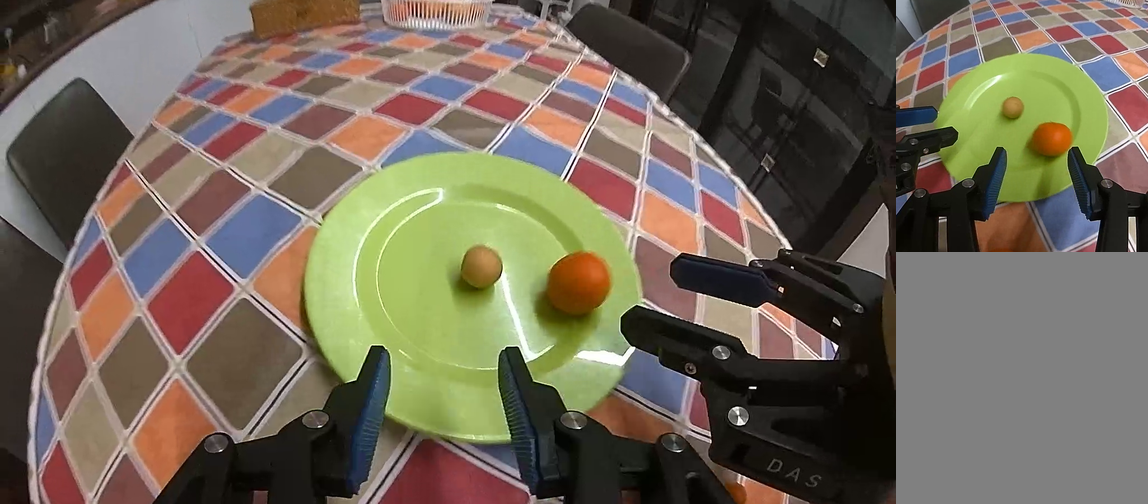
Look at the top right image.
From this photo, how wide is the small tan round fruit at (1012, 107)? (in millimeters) 27
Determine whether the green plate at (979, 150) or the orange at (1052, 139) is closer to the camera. orange
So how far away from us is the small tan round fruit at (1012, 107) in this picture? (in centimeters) 20.6
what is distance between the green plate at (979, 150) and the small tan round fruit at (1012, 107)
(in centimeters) 6.6
